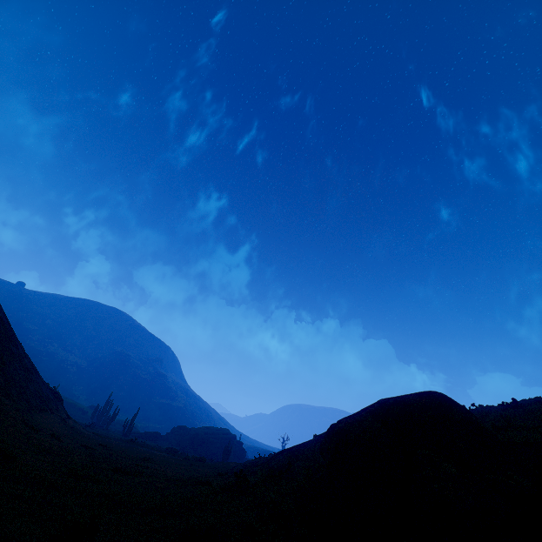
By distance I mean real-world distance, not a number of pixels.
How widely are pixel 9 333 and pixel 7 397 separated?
8.20m

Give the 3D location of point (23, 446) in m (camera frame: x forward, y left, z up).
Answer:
(7.62, 6.74, -4.81)

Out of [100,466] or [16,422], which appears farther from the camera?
[16,422]

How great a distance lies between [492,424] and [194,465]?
17.7 meters

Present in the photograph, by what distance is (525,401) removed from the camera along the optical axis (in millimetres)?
13452

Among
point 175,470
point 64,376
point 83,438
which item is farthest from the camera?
point 64,376

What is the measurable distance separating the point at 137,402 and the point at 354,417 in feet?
298

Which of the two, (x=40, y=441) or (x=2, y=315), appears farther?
(x=2, y=315)

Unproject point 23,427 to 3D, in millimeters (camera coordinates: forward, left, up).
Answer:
(9874, 8737, -5551)

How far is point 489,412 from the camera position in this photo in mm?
12131

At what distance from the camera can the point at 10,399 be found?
12.6 m

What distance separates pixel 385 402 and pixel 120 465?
10.3 metres

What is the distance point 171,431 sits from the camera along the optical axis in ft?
171

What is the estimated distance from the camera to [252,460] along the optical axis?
1812 cm

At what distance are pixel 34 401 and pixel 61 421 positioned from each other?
2929 mm

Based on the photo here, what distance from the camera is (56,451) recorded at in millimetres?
9293

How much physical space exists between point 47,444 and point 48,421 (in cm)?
770

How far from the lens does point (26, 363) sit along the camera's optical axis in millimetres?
20153

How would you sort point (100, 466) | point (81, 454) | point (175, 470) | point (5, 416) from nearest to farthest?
1. point (100, 466)
2. point (5, 416)
3. point (81, 454)
4. point (175, 470)

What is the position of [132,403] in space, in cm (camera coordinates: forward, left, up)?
(7892, 3911, -3752)

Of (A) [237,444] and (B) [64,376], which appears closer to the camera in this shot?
(A) [237,444]

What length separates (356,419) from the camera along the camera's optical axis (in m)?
5.89

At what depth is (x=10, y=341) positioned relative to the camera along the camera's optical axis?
18.0 m
